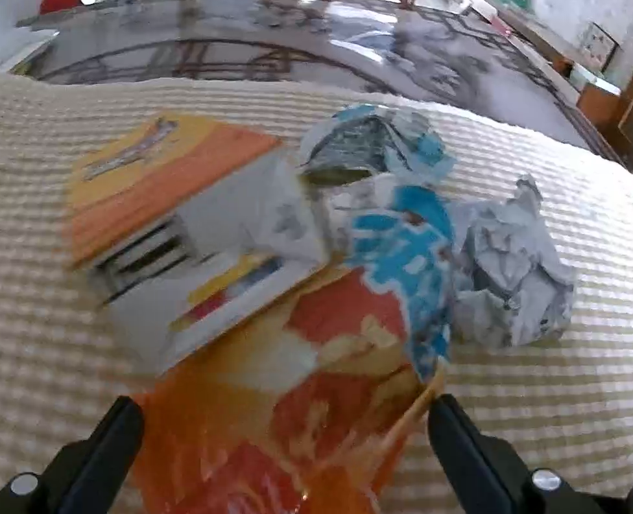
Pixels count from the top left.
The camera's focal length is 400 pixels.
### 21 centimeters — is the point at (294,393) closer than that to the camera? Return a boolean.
True

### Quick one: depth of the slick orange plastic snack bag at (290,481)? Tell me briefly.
Estimated at 8.6 centimeters.

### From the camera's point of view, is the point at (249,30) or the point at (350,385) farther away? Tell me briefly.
The point at (249,30), I'd say.

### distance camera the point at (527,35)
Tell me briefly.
Looks like 236.8 centimeters.

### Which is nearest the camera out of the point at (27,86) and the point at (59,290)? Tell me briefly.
Going with the point at (59,290).

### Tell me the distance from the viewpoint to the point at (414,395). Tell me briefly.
The camera is 10.0 centimeters from the point at (414,395).

